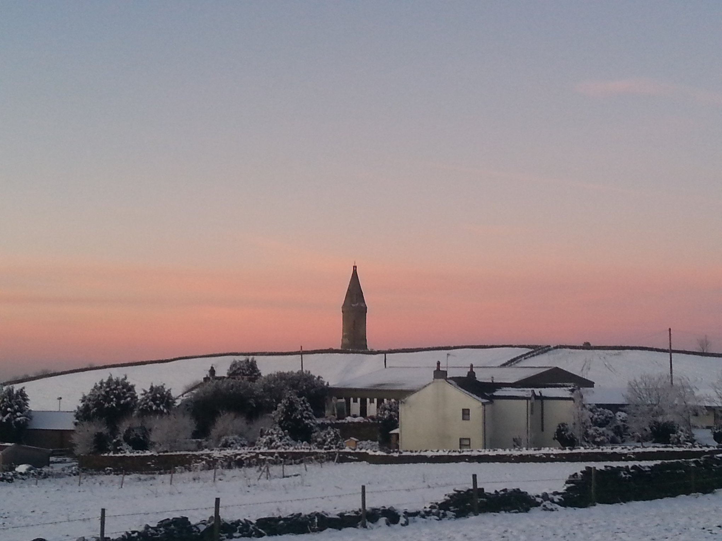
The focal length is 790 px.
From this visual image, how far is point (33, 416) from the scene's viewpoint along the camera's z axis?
67.7 m

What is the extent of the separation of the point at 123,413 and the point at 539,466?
1528 inches

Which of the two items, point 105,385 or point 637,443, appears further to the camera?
point 105,385

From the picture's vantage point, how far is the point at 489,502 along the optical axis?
22594mm

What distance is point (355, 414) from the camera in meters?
70.0

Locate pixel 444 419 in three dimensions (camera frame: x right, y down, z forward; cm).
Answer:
(531, 949, 5041)

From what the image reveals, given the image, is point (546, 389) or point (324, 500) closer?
point (324, 500)

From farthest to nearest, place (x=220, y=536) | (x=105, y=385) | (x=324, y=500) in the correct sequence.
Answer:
(x=105, y=385) > (x=324, y=500) > (x=220, y=536)

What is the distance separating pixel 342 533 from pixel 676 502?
11.3 metres

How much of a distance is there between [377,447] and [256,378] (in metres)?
25.2

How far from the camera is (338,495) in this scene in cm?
2458

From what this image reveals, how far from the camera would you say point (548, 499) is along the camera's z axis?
2344cm

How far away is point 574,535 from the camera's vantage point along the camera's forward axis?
1898 centimetres

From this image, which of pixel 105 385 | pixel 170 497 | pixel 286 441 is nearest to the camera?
pixel 170 497

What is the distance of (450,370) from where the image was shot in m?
75.8

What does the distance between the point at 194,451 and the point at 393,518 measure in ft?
90.4

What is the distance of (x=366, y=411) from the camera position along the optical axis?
69.5m

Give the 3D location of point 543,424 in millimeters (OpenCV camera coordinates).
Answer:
(11928, 10100, 51938)

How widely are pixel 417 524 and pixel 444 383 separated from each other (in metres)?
30.1

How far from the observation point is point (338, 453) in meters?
40.3

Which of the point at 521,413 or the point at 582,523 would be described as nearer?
the point at 582,523

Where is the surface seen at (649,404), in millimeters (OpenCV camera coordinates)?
(19869, 9222, 54688)

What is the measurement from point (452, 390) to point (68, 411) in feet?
147
